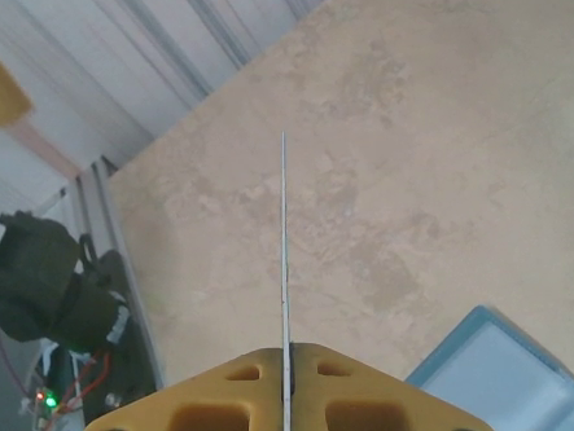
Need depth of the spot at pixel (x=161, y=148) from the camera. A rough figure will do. 676 millimetres
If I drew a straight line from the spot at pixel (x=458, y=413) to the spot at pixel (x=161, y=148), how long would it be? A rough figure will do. 647 millimetres
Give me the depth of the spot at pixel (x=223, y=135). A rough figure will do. 620 millimetres
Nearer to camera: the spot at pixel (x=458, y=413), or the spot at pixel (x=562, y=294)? the spot at pixel (x=458, y=413)
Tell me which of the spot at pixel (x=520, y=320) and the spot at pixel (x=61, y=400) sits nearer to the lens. the spot at pixel (x=520, y=320)
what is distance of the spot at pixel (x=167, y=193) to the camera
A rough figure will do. 607 millimetres
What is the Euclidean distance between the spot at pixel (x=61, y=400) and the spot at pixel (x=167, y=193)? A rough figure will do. 244 millimetres
